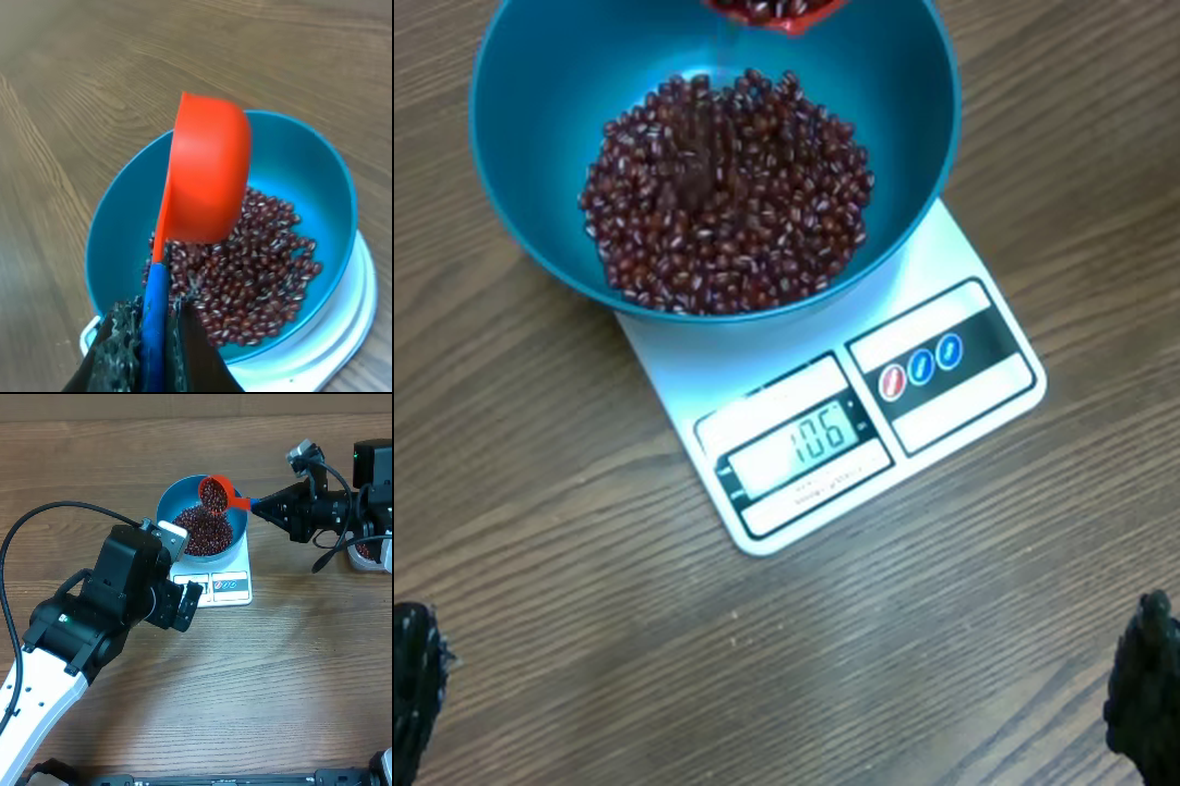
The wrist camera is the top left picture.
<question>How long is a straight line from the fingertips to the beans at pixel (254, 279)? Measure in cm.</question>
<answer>Approximately 15.5 centimeters.</answer>
